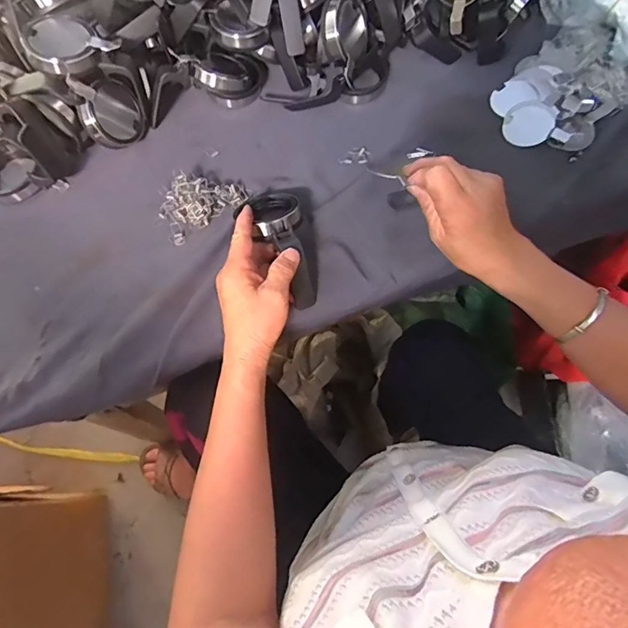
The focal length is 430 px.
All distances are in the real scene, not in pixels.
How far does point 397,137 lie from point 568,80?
0.222 metres

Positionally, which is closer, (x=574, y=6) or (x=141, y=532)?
(x=574, y=6)

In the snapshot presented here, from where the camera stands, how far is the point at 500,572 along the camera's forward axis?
21.8 centimetres

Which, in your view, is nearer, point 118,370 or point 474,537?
point 474,537

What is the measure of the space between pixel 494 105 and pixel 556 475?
44.1cm

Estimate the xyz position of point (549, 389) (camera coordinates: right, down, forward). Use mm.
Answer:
(437, 140, 801)

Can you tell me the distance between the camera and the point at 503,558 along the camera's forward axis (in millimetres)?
231

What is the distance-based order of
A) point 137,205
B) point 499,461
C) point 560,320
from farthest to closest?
1. point 137,205
2. point 560,320
3. point 499,461

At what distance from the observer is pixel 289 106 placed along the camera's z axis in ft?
1.717

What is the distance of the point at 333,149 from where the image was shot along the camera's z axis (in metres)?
0.514

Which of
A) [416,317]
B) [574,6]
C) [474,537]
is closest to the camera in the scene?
[474,537]

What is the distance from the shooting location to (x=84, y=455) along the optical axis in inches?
33.37

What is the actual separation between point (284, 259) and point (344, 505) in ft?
0.826

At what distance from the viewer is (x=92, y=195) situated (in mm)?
493

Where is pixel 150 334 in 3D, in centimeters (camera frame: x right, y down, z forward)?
(-15.9, 2.0, 41.8)

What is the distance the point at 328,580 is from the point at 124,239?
0.386m

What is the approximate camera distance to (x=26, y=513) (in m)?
0.555

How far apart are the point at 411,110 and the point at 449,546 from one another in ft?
1.591

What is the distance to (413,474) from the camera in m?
0.404

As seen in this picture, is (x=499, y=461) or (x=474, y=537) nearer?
(x=474, y=537)

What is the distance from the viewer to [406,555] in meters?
0.292

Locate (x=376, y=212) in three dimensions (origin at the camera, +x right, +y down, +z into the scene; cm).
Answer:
(6.9, -11.4, 48.3)

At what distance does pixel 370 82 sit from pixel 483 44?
14.3 centimetres
